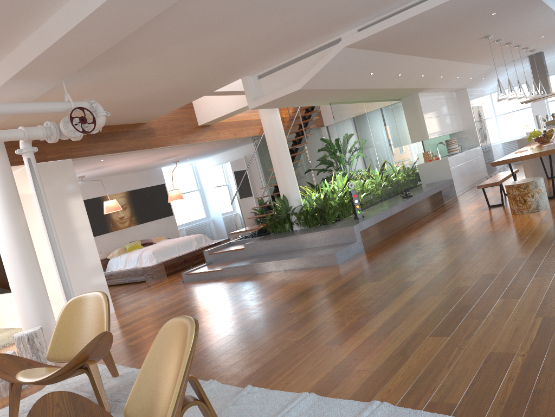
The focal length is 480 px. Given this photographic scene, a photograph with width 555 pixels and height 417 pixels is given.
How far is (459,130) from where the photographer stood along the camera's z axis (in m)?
11.8

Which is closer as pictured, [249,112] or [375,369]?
[375,369]

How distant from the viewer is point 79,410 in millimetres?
2185

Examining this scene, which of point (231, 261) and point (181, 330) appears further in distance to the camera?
point (231, 261)

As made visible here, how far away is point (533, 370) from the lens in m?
2.35

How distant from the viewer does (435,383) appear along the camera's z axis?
2.48 meters

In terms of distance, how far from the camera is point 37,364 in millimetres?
3563

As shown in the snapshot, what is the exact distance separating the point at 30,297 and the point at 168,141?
3.83 metres

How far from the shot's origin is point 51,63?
13.1ft

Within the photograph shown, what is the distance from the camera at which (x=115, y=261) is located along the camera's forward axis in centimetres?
1030

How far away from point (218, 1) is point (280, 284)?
330 cm

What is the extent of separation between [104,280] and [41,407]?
496cm

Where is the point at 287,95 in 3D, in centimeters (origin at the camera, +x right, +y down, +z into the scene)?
(13, -147, 625)

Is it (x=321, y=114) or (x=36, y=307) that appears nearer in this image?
(x=36, y=307)

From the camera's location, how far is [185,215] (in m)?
13.2

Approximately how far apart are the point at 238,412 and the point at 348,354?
0.84 m

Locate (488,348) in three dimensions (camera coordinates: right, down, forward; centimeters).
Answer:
(119, 79, 270)

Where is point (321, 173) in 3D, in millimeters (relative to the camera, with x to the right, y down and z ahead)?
(1080, -865, 11897)

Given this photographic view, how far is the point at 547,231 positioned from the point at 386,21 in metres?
2.80

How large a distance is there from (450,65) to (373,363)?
7.48 m

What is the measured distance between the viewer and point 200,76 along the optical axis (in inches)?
233

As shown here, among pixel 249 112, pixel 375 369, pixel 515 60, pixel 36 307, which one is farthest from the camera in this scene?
pixel 515 60

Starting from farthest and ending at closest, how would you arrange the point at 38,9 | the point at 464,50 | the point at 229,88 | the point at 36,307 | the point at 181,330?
the point at 464,50, the point at 229,88, the point at 36,307, the point at 38,9, the point at 181,330
